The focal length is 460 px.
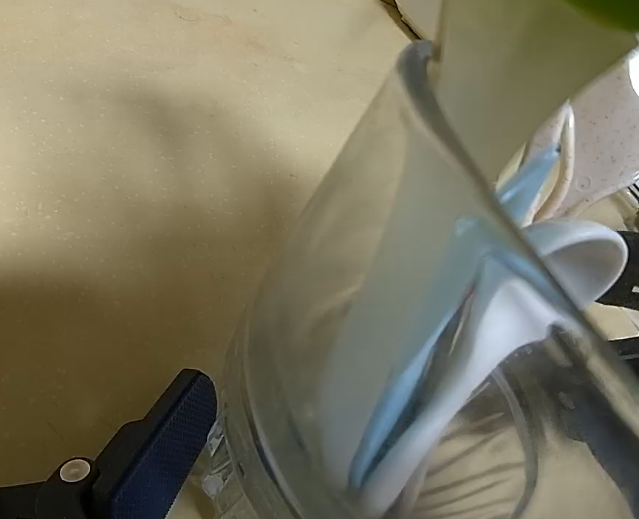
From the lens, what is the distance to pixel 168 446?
0.085 meters

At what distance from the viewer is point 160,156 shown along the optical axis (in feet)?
0.599

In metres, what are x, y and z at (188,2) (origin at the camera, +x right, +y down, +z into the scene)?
(-0.103, -0.184, 0.285)

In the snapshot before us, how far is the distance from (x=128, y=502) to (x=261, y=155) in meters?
0.177

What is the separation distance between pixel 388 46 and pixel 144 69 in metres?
0.313

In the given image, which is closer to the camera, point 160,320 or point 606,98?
point 606,98

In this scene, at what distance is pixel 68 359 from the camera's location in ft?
0.376

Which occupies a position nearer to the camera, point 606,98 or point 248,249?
point 606,98

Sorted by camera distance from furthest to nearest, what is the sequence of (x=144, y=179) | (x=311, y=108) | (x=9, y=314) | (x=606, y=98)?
(x=311, y=108)
(x=144, y=179)
(x=9, y=314)
(x=606, y=98)

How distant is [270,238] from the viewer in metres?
0.186

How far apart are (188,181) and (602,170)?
0.154m

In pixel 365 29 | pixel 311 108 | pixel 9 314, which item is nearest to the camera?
pixel 9 314

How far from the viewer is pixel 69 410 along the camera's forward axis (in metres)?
0.106

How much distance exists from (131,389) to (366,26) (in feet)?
1.501

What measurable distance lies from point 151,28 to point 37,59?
8.6 cm

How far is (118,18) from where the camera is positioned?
0.753 feet

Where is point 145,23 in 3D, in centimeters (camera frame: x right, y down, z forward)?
(-11.4, -14.2, 24.0)

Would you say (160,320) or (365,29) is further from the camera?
(365,29)

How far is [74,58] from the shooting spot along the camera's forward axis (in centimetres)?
19.0

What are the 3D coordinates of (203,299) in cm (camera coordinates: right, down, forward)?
(-4.0, 1.4, 15.2)

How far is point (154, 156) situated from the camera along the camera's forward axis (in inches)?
7.11

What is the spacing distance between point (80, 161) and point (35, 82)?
5.7cm

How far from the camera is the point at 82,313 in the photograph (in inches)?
4.93
